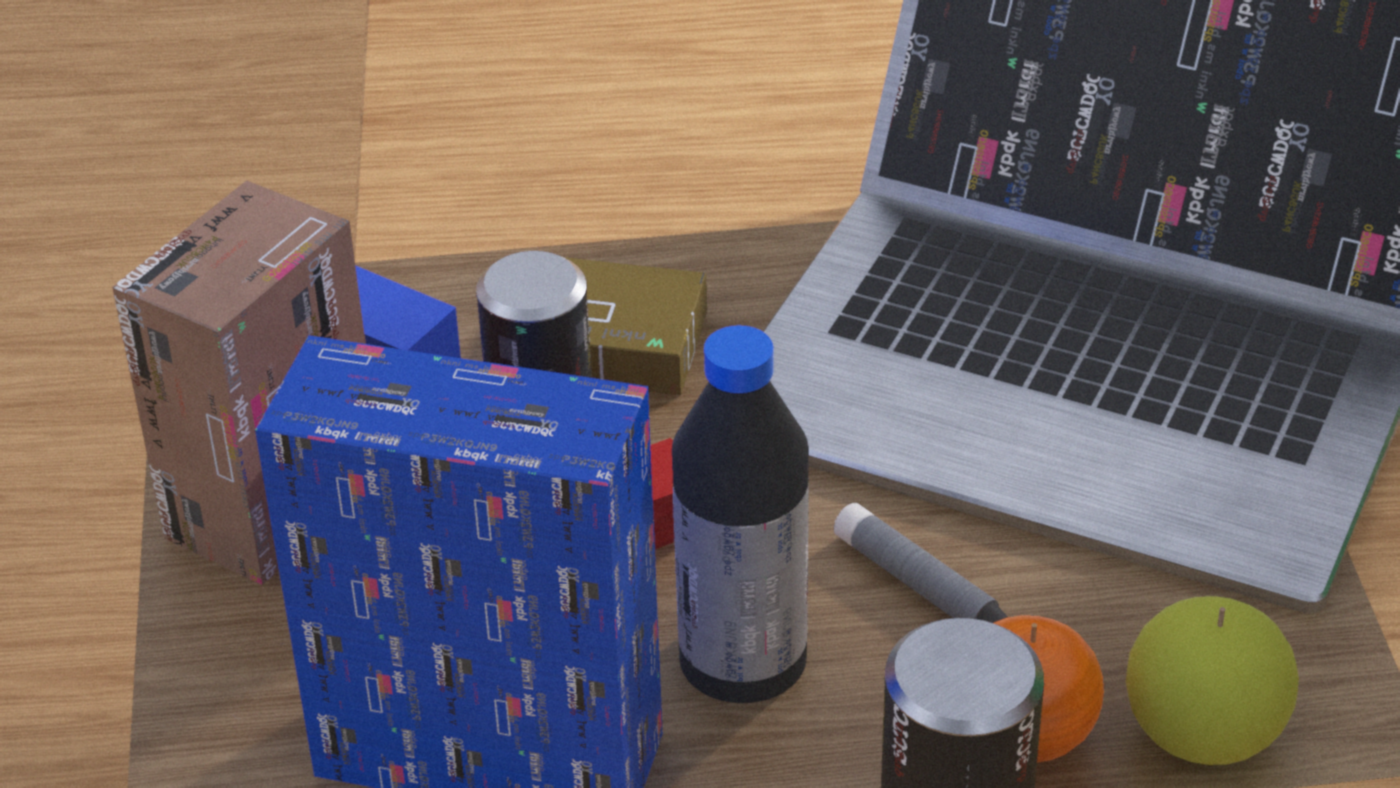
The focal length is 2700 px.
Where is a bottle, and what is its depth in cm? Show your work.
Position in the image: (741, 527)
Endpoints: (674, 515), (807, 515)
Apparent size = 807 - 674 = 133 px
Actual size ~ 6.0 cm
Depth = focal length * actual size / apparent size = 2700 * 6.0 / 133 = 121.8 cm
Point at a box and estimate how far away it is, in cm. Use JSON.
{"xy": [643, 322], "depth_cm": 144.2}
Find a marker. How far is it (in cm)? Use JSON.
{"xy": [915, 566], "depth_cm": 131.4}
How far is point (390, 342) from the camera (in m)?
1.374
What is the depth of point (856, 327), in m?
1.460
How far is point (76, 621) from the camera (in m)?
2.196
